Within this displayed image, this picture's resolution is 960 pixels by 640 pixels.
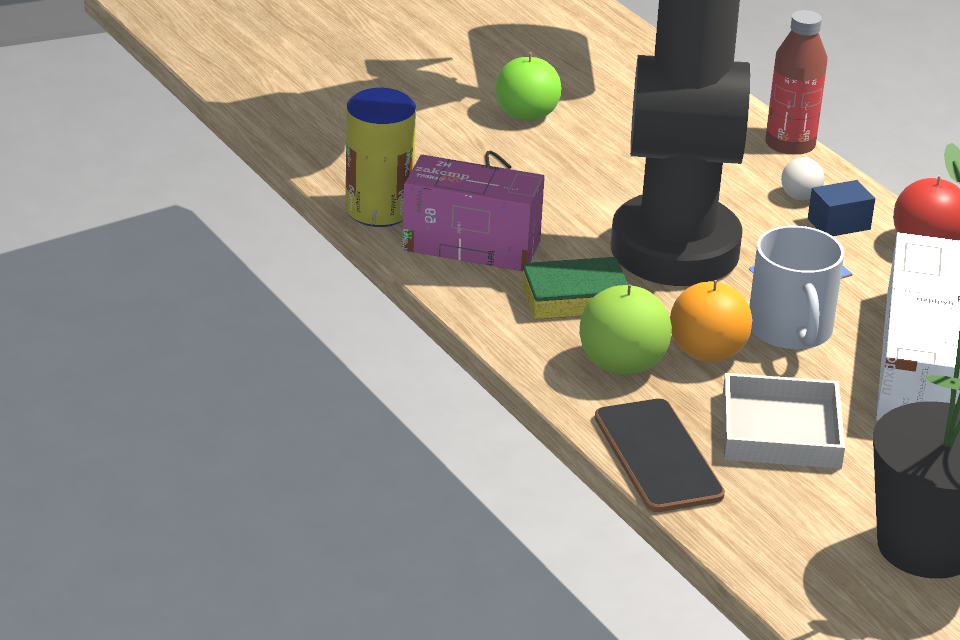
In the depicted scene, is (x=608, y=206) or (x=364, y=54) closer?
(x=608, y=206)

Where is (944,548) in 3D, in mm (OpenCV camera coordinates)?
(369, 181, 1943)

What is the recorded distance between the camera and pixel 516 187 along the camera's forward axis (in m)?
2.300

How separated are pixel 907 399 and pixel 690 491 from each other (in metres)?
0.228

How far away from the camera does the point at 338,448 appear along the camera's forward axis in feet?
10.117

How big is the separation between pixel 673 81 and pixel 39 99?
1.786m

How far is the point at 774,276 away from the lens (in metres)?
2.196

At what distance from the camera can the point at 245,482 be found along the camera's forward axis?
301.9 centimetres

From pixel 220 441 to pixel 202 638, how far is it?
1.217 feet

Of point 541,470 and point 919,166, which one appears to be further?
point 919,166

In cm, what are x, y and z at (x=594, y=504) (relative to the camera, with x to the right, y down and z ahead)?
(14.1, 22.7, 301.1)

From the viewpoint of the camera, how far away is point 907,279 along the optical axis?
2.208 metres

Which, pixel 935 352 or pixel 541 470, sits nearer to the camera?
pixel 935 352

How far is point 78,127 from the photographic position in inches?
146.52

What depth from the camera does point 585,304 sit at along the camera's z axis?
7.384 ft

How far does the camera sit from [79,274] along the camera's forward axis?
11.113 feet

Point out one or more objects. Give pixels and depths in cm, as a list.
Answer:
- sponge (568, 284): 225.5 cm
- can (378, 155): 232.3 cm
